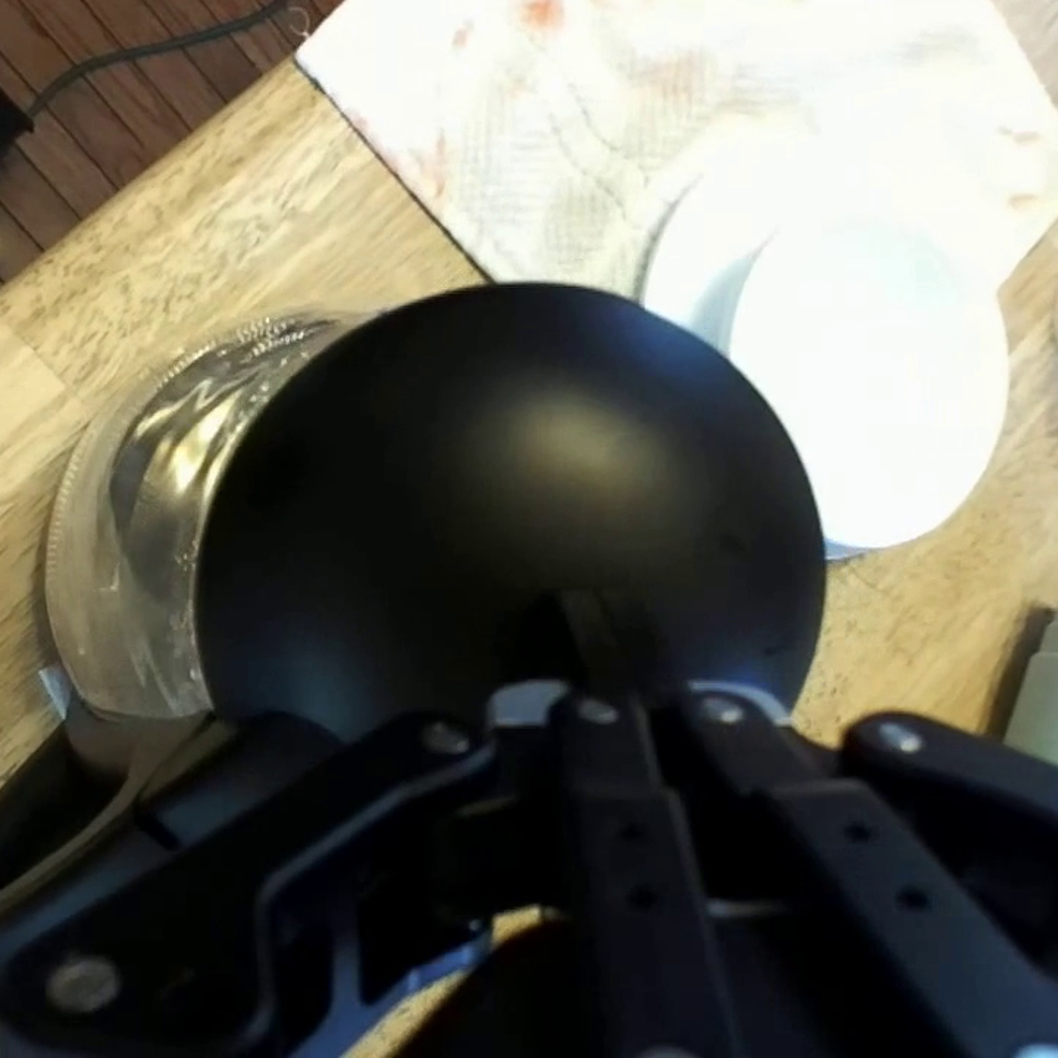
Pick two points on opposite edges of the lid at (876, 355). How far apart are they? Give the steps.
True size ≈ 13.2 cm
Opposite edges: (807, 223), (956, 508)
Size in the image = √((956 - 807)² + (508 - 223)²) = 322 px
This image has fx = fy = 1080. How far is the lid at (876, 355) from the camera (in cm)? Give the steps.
Depth = focal length × true size / size in the image = 1080 × 13.2 / 322 = 44.3 cm
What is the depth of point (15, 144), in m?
1.18
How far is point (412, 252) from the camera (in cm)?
40.1
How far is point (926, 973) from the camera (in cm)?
7.7
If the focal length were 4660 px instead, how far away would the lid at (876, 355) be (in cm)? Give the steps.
Depth = focal length × true size / size in the image = 4660 × 13.2 / 322 = 191.0 cm
